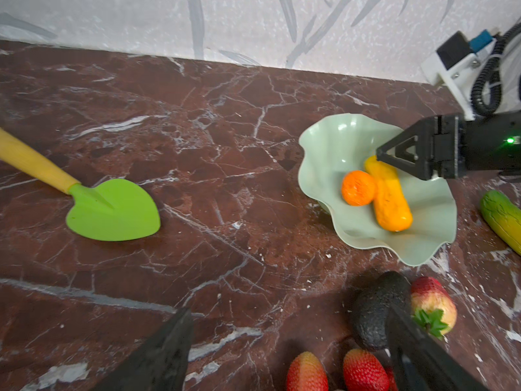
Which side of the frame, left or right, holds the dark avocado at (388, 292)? Right
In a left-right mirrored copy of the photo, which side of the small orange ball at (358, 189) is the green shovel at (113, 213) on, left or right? Right
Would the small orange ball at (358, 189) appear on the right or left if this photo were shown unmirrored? Right
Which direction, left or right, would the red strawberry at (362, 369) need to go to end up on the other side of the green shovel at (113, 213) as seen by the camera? Left
